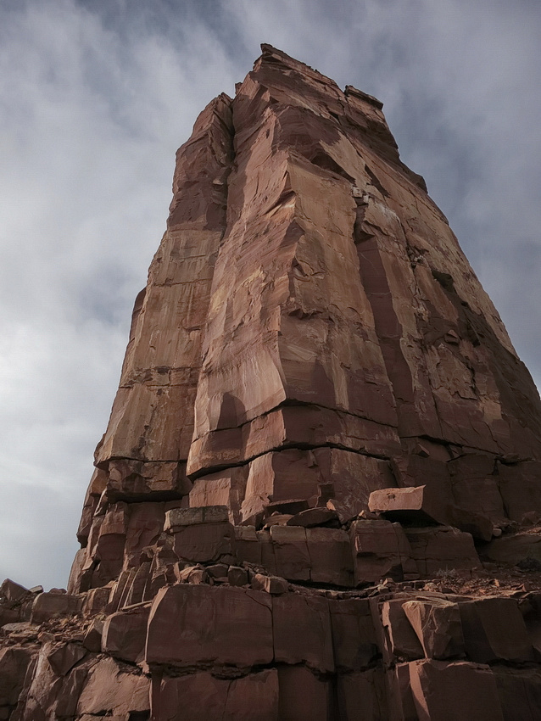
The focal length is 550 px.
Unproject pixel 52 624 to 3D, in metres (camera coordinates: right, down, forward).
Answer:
(-4.38, 5.29, 11.01)

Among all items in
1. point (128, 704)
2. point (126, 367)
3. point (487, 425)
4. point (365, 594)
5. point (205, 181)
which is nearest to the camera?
point (128, 704)

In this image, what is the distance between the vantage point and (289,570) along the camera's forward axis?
31.2 feet

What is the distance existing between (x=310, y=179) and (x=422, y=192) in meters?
11.1

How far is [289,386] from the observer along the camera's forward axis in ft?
43.7

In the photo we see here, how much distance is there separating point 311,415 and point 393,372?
12.8 feet

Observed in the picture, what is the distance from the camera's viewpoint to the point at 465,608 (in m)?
7.44

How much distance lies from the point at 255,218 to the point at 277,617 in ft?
47.9

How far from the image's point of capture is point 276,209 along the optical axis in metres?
18.4

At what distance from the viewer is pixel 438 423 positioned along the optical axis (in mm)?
15453

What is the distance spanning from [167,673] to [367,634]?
2.96 meters

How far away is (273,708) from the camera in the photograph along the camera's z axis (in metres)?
7.20

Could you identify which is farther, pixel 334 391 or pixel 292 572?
pixel 334 391

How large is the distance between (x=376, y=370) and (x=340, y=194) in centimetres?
732

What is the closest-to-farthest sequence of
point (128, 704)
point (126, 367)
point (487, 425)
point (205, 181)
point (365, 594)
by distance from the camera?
point (128, 704) < point (365, 594) < point (487, 425) < point (126, 367) < point (205, 181)

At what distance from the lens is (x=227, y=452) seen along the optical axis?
14086mm

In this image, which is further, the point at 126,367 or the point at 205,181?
the point at 205,181

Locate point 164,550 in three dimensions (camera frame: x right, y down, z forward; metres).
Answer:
(-1.95, 3.48, 10.05)

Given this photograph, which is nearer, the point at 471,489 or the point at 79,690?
the point at 79,690

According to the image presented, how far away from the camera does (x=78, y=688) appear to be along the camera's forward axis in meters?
8.46

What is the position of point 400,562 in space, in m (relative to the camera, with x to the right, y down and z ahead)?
(2.27, 3.53, 9.59)

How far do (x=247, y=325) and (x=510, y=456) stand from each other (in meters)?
8.25

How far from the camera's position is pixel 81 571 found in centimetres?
1589
